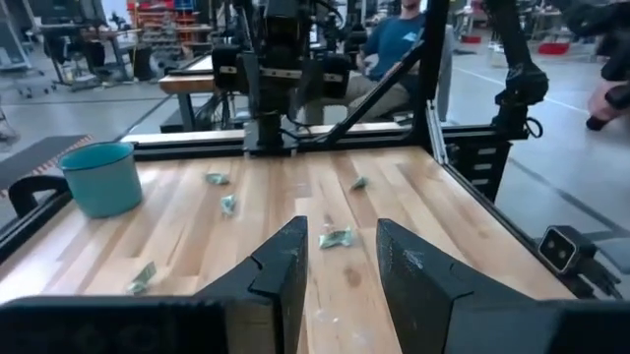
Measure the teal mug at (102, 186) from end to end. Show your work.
True size ~ 13.3 cm
Endpoints: (94, 143), (108, 217)
Size in pixels = sqrt((108 - 94)**2 + (217 - 143)**2) = 75 px
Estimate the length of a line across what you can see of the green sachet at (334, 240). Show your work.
True size ~ 5.4 cm
Endpoints: (319, 245), (353, 235)
Size in pixels = sqrt((353 - 319)**2 + (245 - 235)**2) = 35 px
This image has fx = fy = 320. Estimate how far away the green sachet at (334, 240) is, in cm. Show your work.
Depth = focal length * true size / size in pixels = 320 * 5.4 / 35 = 49.4 cm
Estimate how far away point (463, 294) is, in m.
0.060
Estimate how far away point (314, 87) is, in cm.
43.3
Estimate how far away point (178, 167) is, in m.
0.691
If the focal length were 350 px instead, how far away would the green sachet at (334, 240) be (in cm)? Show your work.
Depth = focal length * true size / size in pixels = 350 * 5.4 / 35 = 54.0 cm
